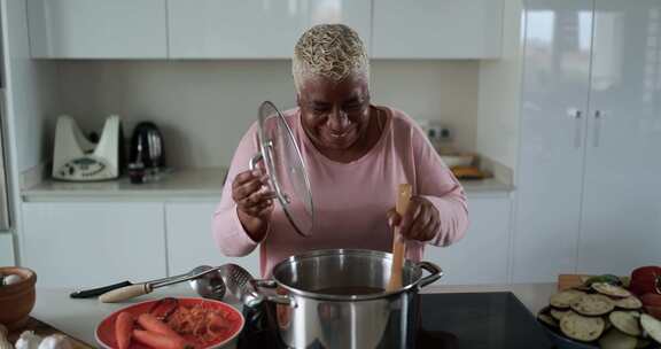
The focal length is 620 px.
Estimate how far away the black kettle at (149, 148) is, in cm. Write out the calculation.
Endpoints: (148, 120), (148, 169)
Actual span ≈ 21.2 cm
Span in pixels = 169 − 120 = 49 px
Depth = focal length × actual span ÷ span in pixels = 620 × 21.2 ÷ 49 = 268.2 cm
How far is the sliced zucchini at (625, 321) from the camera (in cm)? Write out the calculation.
Endpoints: (610, 323), (639, 323)
Actual span ≈ 4.4 cm
Span in pixels = 639 − 610 = 29 px
Depth = focal length × actual span ÷ span in pixels = 620 × 4.4 ÷ 29 = 94.1 cm
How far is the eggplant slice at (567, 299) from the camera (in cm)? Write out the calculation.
Endpoints: (549, 301), (586, 293)
Actual span ≈ 6.2 cm
Span in pixels = √((586 − 549)² + (301 − 293)²) = 38 px
Depth = focal length × actual span ÷ span in pixels = 620 × 6.2 ÷ 38 = 101.2 cm
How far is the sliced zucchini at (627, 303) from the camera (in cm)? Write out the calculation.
Endpoints: (614, 302), (642, 302)
Actual span ≈ 4.3 cm
Span in pixels = 642 − 614 = 28 px
Depth = focal length × actual span ÷ span in pixels = 620 × 4.3 ÷ 28 = 95.2 cm
